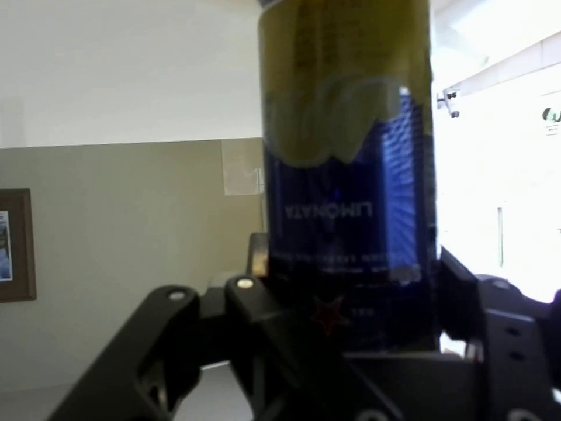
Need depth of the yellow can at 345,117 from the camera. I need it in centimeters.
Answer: The depth is 12 cm.
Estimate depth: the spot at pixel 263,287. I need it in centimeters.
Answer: Roughly 12 cm from the viewpoint.
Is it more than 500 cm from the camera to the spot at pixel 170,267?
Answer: No
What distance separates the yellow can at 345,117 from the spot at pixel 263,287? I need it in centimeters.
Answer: ~5 cm
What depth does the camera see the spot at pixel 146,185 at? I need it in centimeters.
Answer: The camera is 223 cm from the spot at pixel 146,185.
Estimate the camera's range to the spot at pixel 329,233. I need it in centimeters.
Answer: Roughly 12 cm from the viewpoint.
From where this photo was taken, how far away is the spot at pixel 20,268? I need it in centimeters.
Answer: It's about 200 cm away.
